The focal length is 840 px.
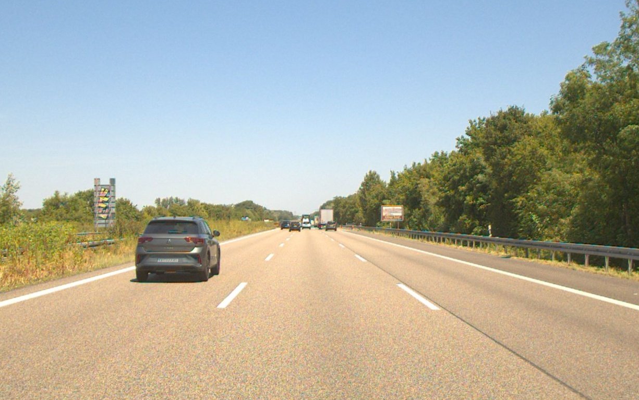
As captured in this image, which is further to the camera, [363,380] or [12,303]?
[12,303]

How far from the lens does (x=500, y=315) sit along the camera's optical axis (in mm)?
13875

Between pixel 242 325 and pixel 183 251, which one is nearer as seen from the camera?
pixel 242 325

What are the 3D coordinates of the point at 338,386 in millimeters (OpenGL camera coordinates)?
(171, -1627, -7701)

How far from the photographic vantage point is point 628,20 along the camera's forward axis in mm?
32099

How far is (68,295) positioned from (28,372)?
8.74 metres

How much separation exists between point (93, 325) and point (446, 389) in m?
6.34

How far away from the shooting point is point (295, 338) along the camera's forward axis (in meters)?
10.8

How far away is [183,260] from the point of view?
18.4 m

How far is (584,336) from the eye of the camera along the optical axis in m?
11.2

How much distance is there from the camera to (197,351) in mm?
9851

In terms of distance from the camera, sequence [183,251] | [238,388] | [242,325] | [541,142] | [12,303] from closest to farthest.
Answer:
[238,388], [242,325], [12,303], [183,251], [541,142]

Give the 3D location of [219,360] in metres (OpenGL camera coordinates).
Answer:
(-1.09, -1.66, -9.15)

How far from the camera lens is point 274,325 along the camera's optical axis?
12.3 meters

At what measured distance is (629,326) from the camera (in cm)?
1234

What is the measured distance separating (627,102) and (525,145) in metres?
20.4

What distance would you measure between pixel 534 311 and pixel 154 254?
8.37 meters

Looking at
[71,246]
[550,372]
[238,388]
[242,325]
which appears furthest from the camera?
[71,246]

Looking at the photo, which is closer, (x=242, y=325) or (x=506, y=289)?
(x=242, y=325)

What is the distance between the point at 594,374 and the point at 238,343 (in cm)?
430

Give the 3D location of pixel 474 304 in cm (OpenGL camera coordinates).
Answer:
(285, -183, -1543)

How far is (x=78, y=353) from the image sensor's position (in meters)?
9.58

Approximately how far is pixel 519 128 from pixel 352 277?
1387 inches
